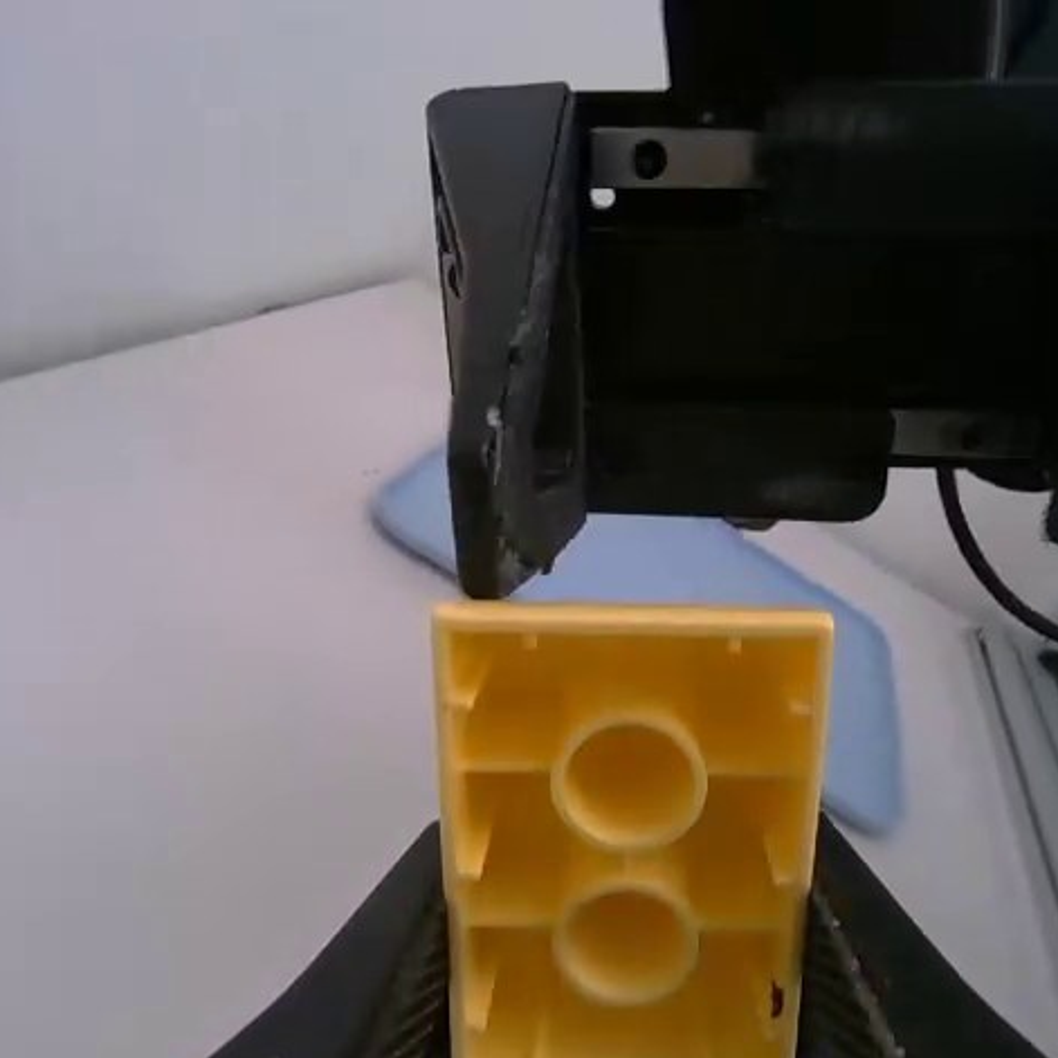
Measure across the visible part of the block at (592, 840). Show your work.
Actual span: about 3.2 cm
Endpoints: (441, 840), (814, 840)
Apparent span = 814 - 441 = 373 px
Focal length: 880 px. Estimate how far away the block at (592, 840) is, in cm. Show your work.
Distance = focal length * actual span / apparent span = 880 * 3.2 / 373 = 7.5 cm
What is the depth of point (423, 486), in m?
0.571
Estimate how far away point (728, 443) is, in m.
0.147
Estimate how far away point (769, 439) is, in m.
0.146
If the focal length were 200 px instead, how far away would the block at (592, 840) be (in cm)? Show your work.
Distance = focal length * actual span / apparent span = 200 * 3.2 / 373 = 1.7 cm
